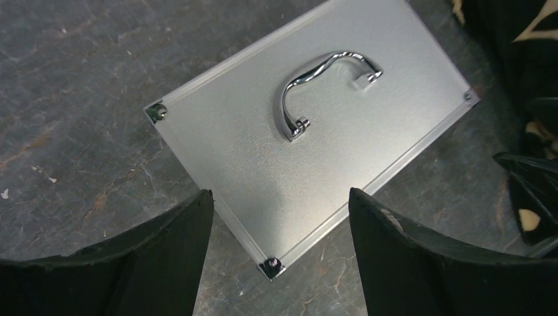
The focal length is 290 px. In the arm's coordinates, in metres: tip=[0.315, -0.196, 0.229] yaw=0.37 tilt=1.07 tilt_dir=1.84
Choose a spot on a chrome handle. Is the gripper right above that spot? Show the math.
Chrome handle: pixel (293, 128)
Going straight down, the gripper lands at: (265, 199)
Offset right in the image: about 0.021 m
Offset up in the image: about 0.053 m
Image right, in the arm's axes = (cos(yaw), sin(yaw)) = (cos(0.37), sin(0.37)) = (0.932, 0.362)
Image up, in the arm's axes = (-sin(yaw), cos(yaw)) = (-0.362, 0.932)
Move = offset right * image right + offset up * image up = 0.021 * (0.932, 0.362) + 0.053 * (-0.362, 0.932) = (0.000, 0.057) m
Goal = tip + move = (0.315, -0.196) + (0.000, 0.057) = (0.315, -0.139) m
Distance to move = sqrt(0.000^2 + 0.057^2) = 0.057 m
Lined up (within 0.02 m)? 0.057 >= 0.02, so no
